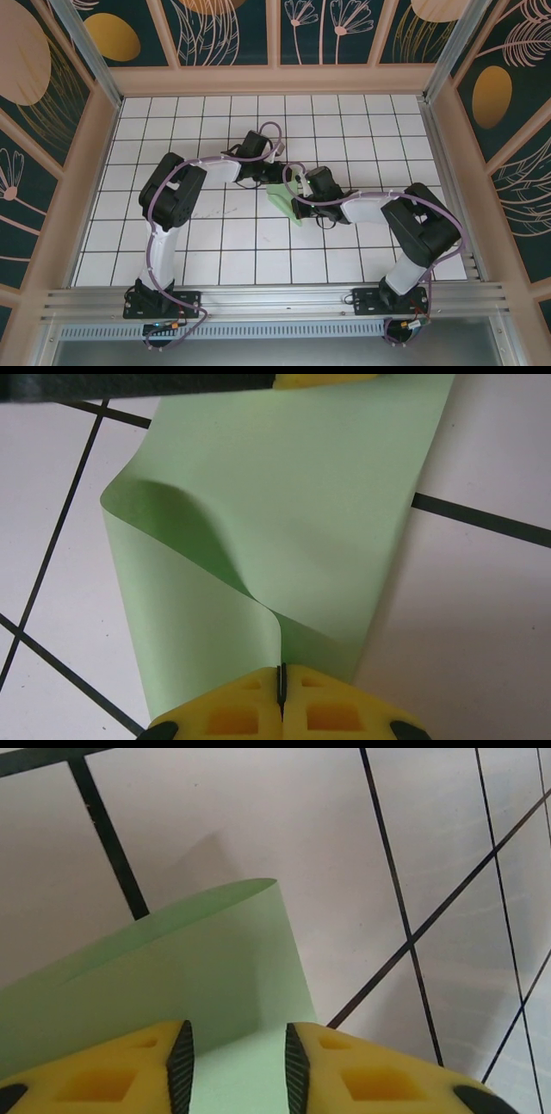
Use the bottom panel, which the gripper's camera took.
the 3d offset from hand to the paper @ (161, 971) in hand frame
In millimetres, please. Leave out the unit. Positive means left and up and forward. [+17, +14, +7]
